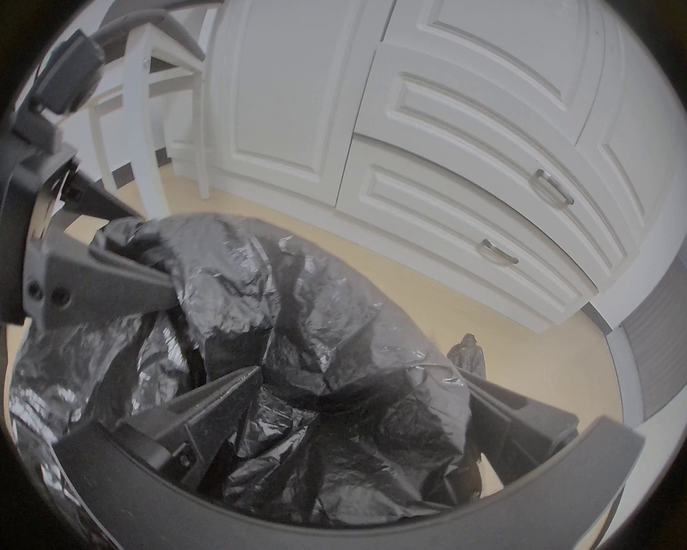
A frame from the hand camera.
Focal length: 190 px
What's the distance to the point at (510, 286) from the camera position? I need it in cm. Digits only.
38.7
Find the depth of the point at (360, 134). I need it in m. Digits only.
0.308
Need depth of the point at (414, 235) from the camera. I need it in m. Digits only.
0.416
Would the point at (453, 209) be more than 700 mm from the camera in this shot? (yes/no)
No
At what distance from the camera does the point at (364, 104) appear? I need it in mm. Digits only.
263
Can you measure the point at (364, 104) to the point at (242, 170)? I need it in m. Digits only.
0.385
